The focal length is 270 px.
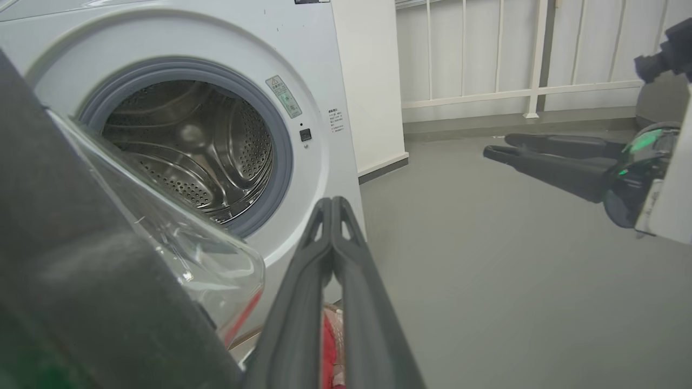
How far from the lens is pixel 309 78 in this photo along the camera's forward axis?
483mm

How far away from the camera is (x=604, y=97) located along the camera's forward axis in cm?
162.1

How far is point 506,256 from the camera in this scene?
0.774 m

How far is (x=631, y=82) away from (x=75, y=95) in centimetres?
251.0

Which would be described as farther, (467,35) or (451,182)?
(467,35)

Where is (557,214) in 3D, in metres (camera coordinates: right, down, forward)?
(0.748, 0.095, 0.900)

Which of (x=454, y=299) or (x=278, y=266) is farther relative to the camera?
(x=454, y=299)

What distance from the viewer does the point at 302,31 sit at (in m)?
0.451

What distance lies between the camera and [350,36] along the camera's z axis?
1.106 metres

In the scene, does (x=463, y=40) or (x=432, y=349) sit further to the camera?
(x=463, y=40)

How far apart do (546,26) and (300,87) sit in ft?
6.071

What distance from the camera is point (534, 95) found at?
1751 mm

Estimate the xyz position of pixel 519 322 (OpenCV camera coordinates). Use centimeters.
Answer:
(40.9, 31.2, 59.5)

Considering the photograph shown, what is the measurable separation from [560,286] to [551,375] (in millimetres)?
254

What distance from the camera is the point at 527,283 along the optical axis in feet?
2.237

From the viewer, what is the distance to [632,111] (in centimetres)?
157.5

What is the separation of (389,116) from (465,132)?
747 millimetres
